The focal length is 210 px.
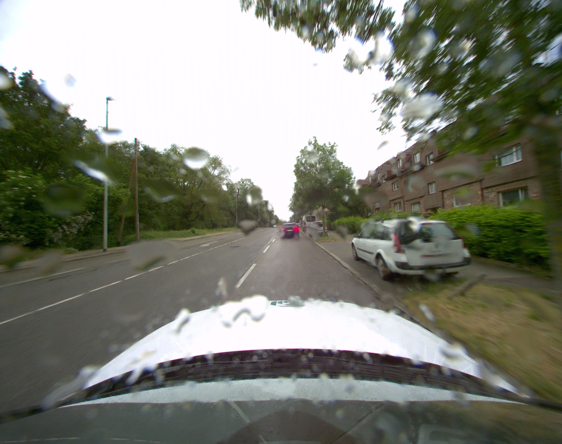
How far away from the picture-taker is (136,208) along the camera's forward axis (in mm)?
23731

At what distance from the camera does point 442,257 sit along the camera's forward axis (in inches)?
178

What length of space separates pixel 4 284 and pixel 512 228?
1421cm

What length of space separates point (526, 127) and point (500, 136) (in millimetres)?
379

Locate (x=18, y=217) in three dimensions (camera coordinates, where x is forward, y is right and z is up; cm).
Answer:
(1080, -1368, 15)

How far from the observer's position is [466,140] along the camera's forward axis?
2.94 meters

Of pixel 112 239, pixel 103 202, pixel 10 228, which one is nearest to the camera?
pixel 10 228

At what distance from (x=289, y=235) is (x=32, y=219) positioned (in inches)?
643

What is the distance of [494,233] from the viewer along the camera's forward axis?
595 centimetres

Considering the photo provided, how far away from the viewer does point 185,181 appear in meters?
48.5

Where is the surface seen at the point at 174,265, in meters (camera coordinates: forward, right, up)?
(7.71, -4.06, -1.61)

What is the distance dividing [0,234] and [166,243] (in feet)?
30.7

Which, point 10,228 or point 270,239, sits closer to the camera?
point 10,228

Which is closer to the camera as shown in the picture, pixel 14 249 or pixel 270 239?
pixel 14 249

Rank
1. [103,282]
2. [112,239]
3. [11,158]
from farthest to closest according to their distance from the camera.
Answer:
[112,239], [11,158], [103,282]

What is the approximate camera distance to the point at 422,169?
69.7 feet

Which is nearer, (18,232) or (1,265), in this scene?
(1,265)

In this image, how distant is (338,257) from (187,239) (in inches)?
768

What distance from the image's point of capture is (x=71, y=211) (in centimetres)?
1348

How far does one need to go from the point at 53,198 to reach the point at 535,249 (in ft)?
65.0

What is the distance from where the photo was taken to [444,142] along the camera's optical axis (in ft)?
10.3

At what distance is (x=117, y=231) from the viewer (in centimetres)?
2306

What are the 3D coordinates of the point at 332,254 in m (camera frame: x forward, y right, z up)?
(9.56, 2.17, -1.53)
